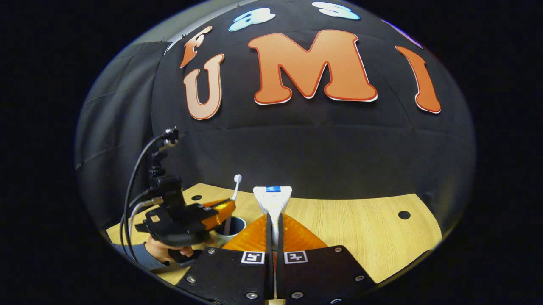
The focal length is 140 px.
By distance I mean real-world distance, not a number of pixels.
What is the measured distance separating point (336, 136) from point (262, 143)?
228 millimetres

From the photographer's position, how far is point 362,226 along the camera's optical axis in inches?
9.97

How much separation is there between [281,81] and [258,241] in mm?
400

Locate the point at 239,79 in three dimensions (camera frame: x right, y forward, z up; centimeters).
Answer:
(-11.2, 37.3, 28.8)

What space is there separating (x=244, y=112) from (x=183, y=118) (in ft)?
1.25

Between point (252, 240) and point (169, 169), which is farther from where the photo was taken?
point (169, 169)

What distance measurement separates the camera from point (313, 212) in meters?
0.37

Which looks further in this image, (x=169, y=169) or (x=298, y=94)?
(x=169, y=169)

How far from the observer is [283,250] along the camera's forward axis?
2.80 inches

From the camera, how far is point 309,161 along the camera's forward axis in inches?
15.64

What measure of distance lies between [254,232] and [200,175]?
2.218 feet

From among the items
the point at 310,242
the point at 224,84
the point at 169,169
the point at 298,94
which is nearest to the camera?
the point at 310,242

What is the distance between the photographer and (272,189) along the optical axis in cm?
16.9

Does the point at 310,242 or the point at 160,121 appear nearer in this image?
the point at 310,242

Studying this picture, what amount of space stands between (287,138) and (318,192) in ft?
0.75

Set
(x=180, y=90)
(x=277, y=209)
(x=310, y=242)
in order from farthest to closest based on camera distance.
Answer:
(x=180, y=90)
(x=277, y=209)
(x=310, y=242)

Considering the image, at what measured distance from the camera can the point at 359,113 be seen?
11.18 inches

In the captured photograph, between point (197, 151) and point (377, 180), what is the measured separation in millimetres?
746

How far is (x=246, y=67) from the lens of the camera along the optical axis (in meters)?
0.35

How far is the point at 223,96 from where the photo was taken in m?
0.42

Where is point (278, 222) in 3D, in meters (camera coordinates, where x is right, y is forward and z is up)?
(0.005, 0.117, -0.072)

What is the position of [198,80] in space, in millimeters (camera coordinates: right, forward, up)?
(-327, 438, 376)

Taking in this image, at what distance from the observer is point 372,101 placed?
0.830ft
